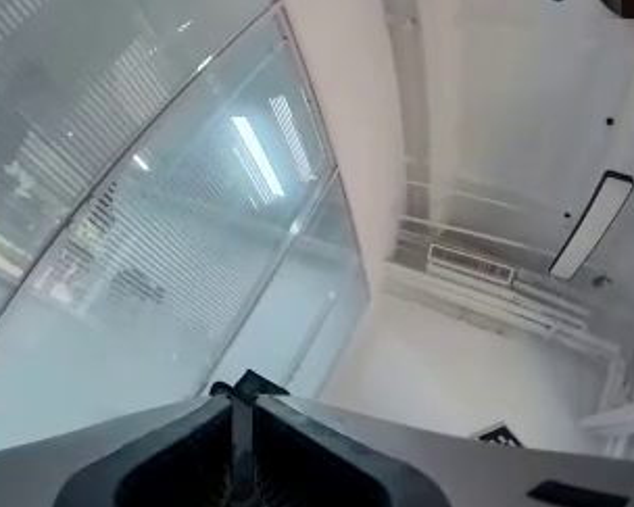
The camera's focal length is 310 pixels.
Looking at this photo, what's the depth of pixel (524, 228) (feet)? Answer in a sentence.

The image puts pixel (524, 228) at a depth of 9.5 feet.

Looking at this photo, what's the depth of pixel (65, 243) (feet)? Answer in a sentence.

The image puts pixel (65, 243) at a depth of 2.2 feet.

Looking at this photo, what's the depth of pixel (332, 366) (feet)? Answer in a sentence.

The image puts pixel (332, 366) at a depth of 10.4 feet.

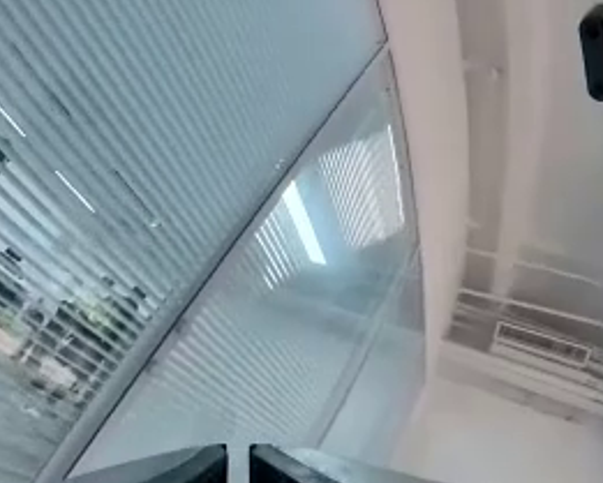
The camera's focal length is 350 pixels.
Looking at this photo, what's the depth of pixel (190, 162) (feet)? Answer in a sentence.

The image puts pixel (190, 162) at a depth of 1.9 feet.

Looking at this photo, what's the depth of pixel (472, 477) (feet)? Answer in a sentence.

The image puts pixel (472, 477) at a depth of 8.8 feet.

Looking at this photo, what's the depth of pixel (336, 236) (feet)? Answer in a sentence.

The image puts pixel (336, 236) at a depth of 3.4 feet.

